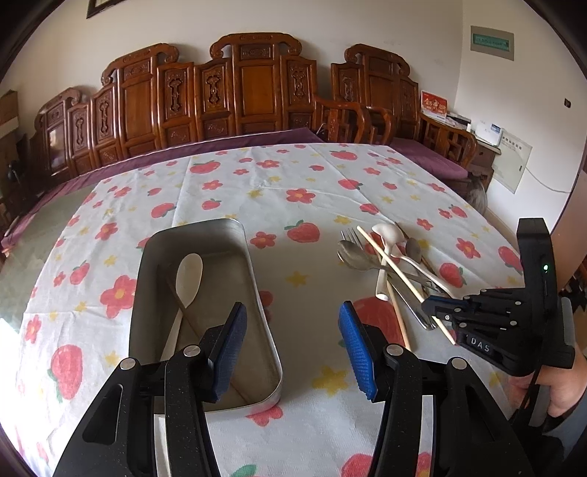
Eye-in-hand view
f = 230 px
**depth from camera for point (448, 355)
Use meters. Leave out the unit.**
0.184

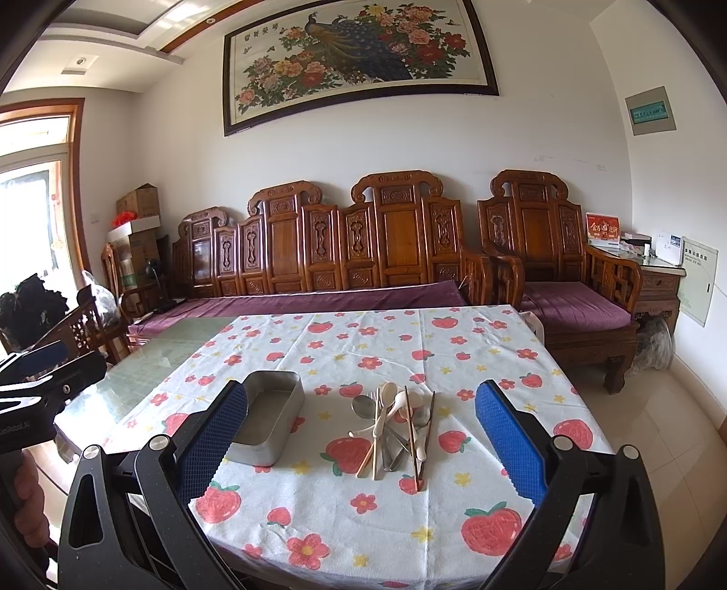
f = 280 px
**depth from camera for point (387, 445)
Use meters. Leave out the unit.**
0.408

